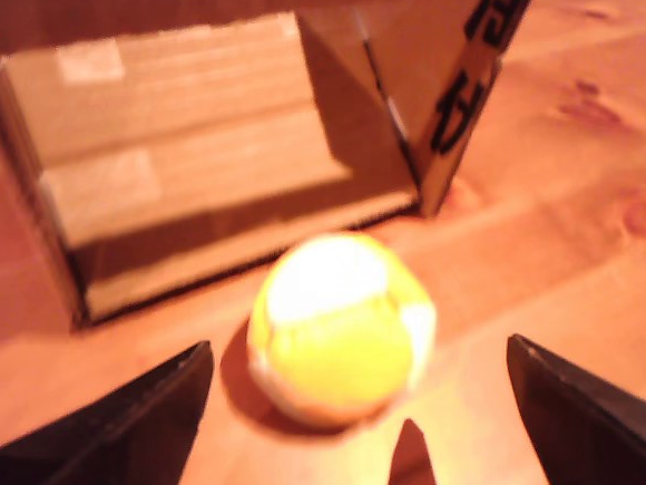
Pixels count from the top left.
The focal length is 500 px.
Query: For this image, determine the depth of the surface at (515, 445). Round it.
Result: Roughly 7 in.
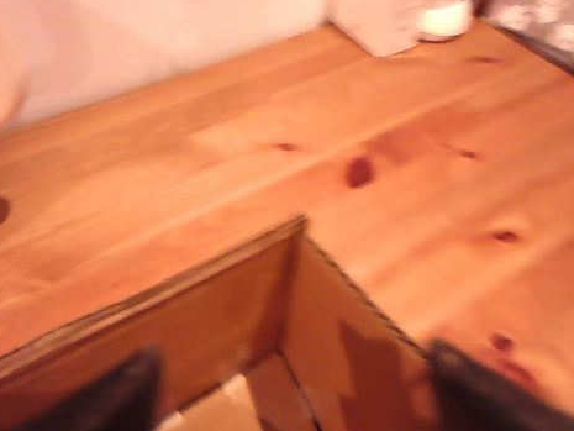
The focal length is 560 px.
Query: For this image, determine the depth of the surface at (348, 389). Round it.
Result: Roughly 10 in.
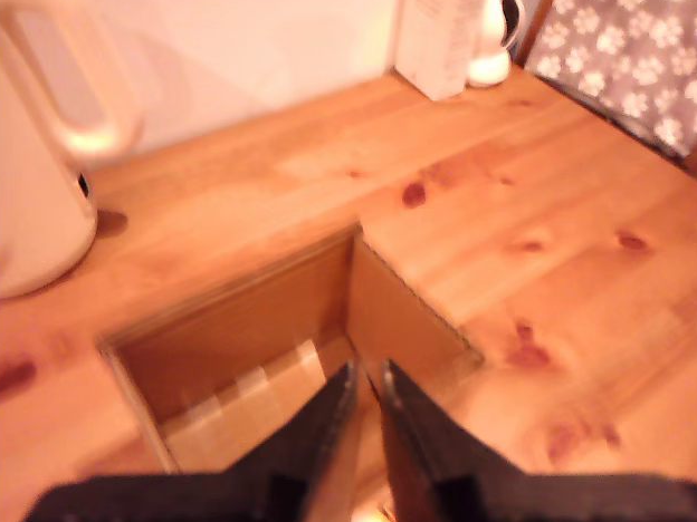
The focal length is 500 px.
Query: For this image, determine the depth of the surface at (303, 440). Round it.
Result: Roughly 3 in.
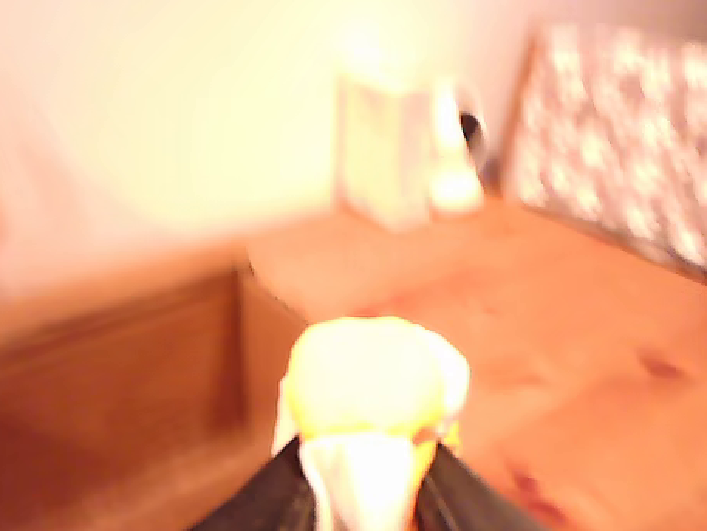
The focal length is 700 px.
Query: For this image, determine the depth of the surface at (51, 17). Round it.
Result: Roughly 21 in.
